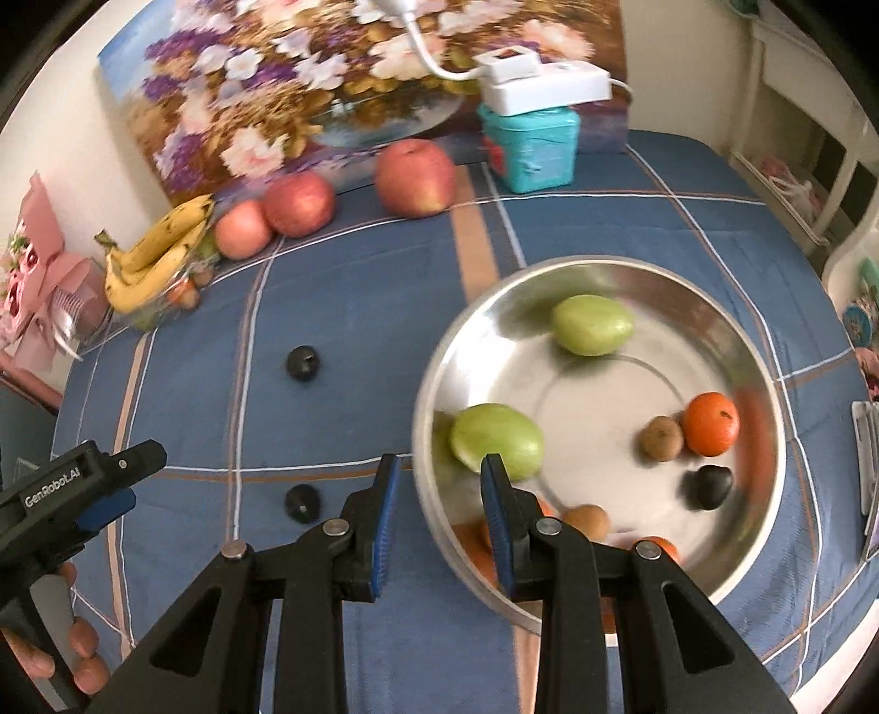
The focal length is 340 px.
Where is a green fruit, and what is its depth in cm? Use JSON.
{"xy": [483, 430], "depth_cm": 16.5}
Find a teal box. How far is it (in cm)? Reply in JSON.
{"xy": [532, 147], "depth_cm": 23.5}
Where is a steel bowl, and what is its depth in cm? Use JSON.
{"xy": [499, 353], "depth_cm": 20.8}
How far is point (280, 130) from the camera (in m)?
0.264
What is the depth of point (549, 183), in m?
0.275
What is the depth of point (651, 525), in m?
0.152
